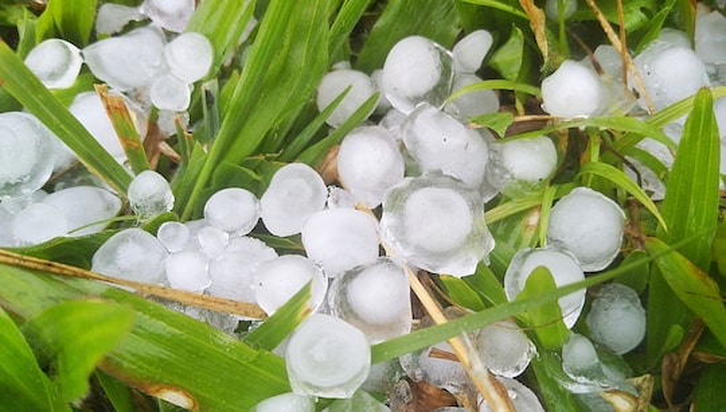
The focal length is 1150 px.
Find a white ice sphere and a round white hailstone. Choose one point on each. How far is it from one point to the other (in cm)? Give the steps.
White ice sphere: pixel (445, 144), depth ~ 25.8 cm
Round white hailstone: pixel (436, 225), depth ~ 24.2 cm
Difference in the image plane ~ 1.8 cm
Depth difference = 25.8 - 24.2 = 1.6 cm
Straight-line distance = sqrt(difference in the image plane**2 + depth difference**2) = sqrt(1.8**2 + 1.6**2) = 2.4 cm
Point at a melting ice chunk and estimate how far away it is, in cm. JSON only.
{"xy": [327, 357], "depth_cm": 22.4}
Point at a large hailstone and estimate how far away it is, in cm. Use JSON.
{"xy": [586, 228], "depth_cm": 25.4}
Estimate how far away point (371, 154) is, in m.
0.26
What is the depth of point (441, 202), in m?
0.24
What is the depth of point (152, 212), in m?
0.26
